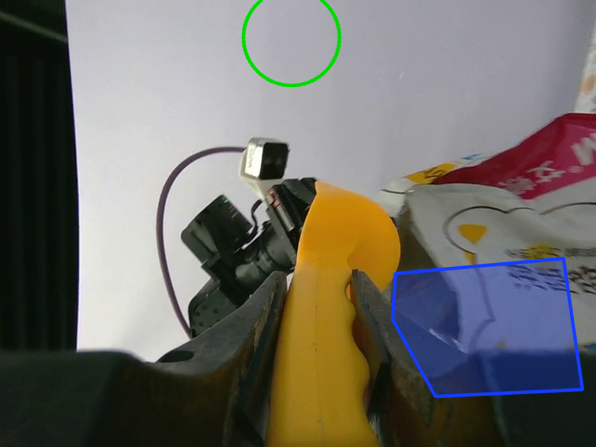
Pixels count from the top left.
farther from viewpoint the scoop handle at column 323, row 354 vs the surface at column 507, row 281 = surface at column 507, row 281
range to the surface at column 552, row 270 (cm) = 25.8
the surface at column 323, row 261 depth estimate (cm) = 15.7
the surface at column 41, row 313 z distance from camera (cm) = 202.2
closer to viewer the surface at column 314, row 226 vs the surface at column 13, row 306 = surface at column 314, row 226
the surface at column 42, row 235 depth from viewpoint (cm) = 197.9
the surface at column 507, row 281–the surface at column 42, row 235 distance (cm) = 219.4
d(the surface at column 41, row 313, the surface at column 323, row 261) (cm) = 229.1
